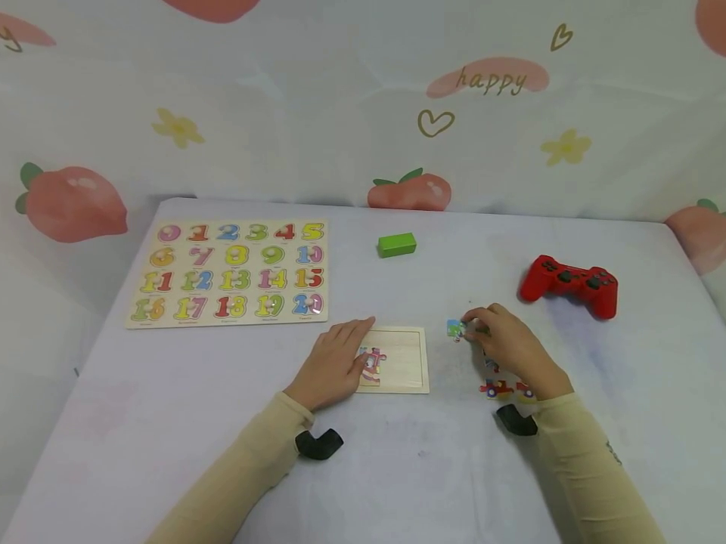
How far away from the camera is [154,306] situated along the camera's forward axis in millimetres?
549

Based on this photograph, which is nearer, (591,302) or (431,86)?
(431,86)

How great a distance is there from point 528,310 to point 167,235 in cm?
62.5

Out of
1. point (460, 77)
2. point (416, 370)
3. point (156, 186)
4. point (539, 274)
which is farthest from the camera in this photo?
point (156, 186)

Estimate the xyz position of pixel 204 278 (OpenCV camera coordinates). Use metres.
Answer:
(-0.255, 0.011, 0.580)

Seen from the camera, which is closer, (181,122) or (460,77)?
(460,77)

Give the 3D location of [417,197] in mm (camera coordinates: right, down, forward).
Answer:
(102, -153, 649)

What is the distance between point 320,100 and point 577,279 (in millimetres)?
493

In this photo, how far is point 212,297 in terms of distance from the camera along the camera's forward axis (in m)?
0.561

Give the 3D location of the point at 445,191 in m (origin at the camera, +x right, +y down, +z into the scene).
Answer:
(0.151, -0.162, 0.636)

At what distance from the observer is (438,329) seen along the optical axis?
0.549m

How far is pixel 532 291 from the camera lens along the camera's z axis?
1.889ft

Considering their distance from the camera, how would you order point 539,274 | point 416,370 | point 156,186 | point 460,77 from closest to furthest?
point 460,77 < point 416,370 < point 539,274 < point 156,186

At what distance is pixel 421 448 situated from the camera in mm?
456

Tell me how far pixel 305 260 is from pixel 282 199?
0.146m

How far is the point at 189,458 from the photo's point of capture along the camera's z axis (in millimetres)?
456

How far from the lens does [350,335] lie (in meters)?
0.500

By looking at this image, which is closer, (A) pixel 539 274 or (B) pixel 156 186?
(A) pixel 539 274

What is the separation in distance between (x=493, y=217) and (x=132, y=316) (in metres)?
0.659

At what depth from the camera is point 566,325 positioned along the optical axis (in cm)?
56.2

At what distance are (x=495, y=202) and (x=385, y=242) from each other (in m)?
0.248

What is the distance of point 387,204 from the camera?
0.670 metres

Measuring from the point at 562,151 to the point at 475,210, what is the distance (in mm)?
189
